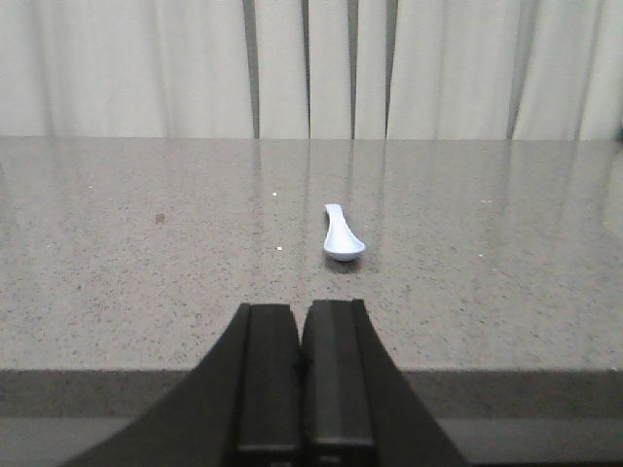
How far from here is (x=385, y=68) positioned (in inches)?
33.73

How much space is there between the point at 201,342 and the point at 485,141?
72.8 cm

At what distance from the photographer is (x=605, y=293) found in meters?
0.383

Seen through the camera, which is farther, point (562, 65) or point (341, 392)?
point (562, 65)

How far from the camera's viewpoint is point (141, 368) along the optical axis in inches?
11.72

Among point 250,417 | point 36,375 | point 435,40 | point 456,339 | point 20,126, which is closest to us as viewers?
point 250,417

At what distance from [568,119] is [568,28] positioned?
0.526 feet

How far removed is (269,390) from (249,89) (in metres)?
0.841

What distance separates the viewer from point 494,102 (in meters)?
0.877

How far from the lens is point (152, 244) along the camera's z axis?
0.463 m

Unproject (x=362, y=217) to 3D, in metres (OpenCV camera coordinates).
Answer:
(0.070, 0.002, 0.534)

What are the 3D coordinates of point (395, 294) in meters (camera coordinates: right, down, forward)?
(0.076, 0.062, 0.381)

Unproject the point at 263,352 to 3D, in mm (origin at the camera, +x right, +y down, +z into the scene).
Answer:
(-7, 26, 92)

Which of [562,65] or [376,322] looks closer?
[376,322]

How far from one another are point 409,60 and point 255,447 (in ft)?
2.811

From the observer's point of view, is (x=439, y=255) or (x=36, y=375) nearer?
(x=36, y=375)

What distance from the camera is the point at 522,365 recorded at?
11.91 inches

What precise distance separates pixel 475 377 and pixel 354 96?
660mm

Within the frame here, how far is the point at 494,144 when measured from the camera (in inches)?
33.82

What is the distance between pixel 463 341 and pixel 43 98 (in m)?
0.865

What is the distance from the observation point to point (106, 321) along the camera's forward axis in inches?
13.53

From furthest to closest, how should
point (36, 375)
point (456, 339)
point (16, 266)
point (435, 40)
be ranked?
point (435, 40), point (16, 266), point (456, 339), point (36, 375)

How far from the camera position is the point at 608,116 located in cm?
88.4
